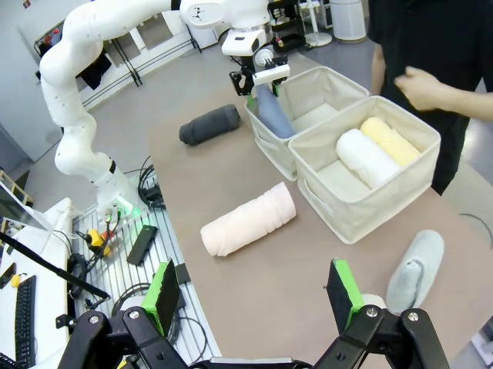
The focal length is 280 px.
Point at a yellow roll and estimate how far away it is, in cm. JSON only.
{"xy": [387, 137], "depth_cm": 60.3}
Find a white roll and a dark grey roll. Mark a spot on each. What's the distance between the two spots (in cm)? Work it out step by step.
White roll: pixel (254, 219), depth: about 59.1 cm
Dark grey roll: pixel (219, 121), depth: about 87.5 cm
Offset in the image plane: about 30.1 cm
Depth offset = 87.5 - 59.1 = 28.4 cm
Total distance = sqrt(offset in the image plane^2 + depth offset^2) = sqrt(30.1^2 + 28.4^2) = 41.4 cm
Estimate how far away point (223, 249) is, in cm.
59.0
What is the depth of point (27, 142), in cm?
345.0
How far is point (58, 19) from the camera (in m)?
2.739
